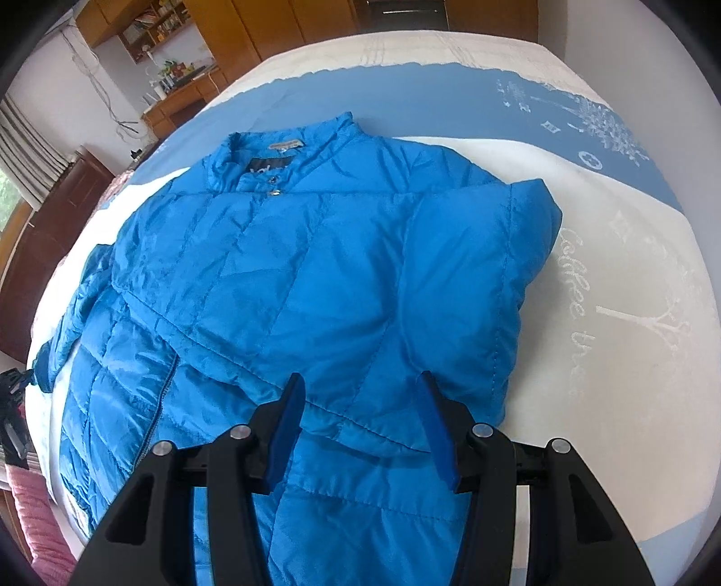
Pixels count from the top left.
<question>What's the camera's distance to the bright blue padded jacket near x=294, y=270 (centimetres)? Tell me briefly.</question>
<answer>From the lens, the bright blue padded jacket near x=294, y=270 is about 16.0 centimetres away.</answer>
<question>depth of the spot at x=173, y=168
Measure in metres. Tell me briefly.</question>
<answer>From the lens, the spot at x=173, y=168 is about 0.343 metres away.</answer>
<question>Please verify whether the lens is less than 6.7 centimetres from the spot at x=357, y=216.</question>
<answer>no</answer>
